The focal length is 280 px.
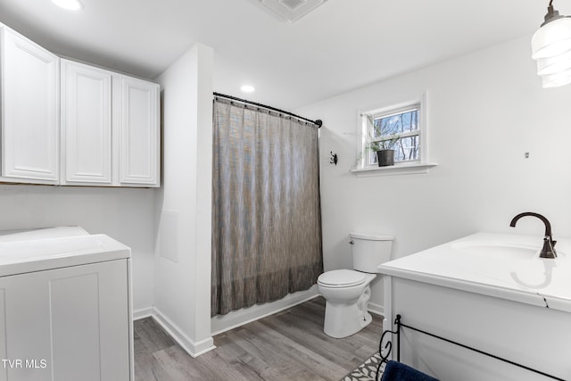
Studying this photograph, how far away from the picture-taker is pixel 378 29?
6.28 ft

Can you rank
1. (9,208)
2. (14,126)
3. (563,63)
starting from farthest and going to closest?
1. (9,208)
2. (14,126)
3. (563,63)

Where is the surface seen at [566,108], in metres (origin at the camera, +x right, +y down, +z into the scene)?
(1.88, -0.55, 1.86)

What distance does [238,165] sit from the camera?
2512 mm

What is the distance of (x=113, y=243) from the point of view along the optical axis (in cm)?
132

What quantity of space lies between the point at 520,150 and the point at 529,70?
0.57 m

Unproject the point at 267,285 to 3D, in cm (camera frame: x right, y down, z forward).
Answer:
(-18, 93, 272)

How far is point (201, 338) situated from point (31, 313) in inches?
52.8

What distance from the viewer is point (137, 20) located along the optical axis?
179cm

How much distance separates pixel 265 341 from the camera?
224 cm

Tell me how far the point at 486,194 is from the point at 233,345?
2.30 m

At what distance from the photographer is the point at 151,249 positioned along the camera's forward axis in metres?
2.74

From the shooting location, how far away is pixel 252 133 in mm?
2617

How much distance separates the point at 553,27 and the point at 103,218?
10.1 ft

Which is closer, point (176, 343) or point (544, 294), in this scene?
point (544, 294)

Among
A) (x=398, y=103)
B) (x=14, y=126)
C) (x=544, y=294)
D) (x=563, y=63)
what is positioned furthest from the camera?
(x=398, y=103)

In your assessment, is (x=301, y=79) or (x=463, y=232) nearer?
(x=463, y=232)

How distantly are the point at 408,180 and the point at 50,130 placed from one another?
2.85 m

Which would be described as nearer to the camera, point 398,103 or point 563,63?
point 563,63

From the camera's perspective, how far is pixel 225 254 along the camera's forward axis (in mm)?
2410

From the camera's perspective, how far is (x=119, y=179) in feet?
7.40

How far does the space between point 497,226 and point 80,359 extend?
2630 millimetres

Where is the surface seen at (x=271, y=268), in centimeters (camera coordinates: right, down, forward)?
(-14, 77, 276)
